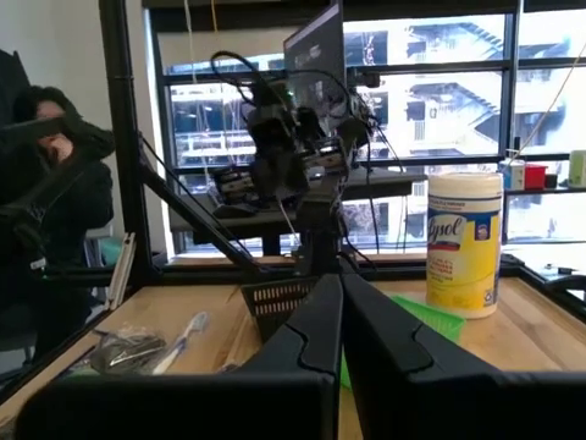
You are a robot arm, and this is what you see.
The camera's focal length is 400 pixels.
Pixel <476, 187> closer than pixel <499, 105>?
Yes.
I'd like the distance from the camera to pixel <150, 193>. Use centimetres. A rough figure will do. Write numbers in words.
Seventy-seven centimetres.
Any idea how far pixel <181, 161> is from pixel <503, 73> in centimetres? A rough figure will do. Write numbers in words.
Two hundred ninety-three centimetres.
